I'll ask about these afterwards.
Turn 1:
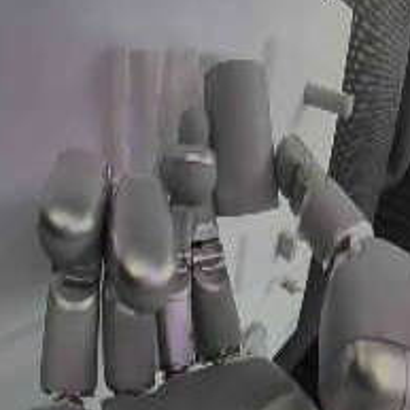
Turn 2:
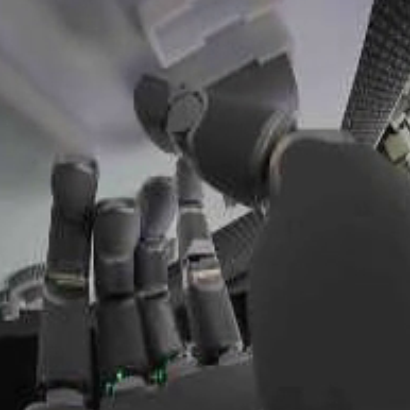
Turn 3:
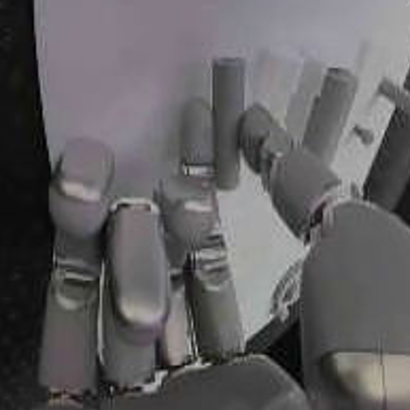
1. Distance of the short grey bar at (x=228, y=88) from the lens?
5 inches
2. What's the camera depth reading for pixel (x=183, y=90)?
5 inches
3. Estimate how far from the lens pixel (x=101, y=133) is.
5 inches
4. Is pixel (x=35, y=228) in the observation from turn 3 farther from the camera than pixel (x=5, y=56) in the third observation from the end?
yes
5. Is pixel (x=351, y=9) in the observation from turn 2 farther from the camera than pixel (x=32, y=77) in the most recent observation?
yes
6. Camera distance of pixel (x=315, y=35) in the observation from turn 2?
5 inches
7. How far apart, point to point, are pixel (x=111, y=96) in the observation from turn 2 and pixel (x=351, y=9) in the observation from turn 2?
5 inches
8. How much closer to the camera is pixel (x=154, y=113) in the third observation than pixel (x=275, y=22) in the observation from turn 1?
2 inches
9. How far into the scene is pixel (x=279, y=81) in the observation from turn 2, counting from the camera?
5 inches
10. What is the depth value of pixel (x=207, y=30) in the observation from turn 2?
4 inches
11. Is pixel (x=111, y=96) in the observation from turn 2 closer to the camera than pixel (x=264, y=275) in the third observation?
yes
